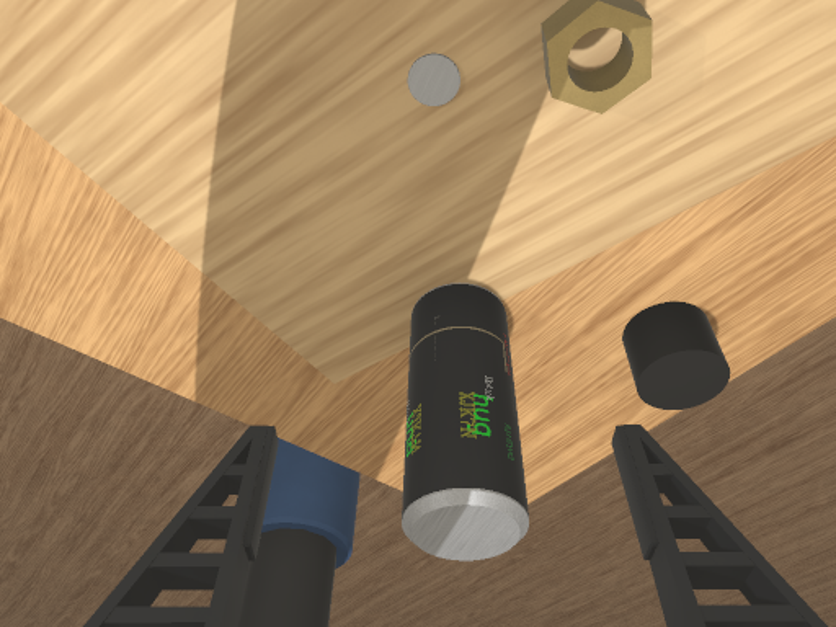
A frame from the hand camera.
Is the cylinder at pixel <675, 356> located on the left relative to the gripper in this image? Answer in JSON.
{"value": false}

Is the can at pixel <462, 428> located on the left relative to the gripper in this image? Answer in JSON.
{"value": false}

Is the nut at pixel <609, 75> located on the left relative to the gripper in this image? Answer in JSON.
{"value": false}

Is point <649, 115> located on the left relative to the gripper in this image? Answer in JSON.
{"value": false}

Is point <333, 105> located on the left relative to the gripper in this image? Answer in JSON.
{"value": true}

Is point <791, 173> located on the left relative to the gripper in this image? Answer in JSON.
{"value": false}

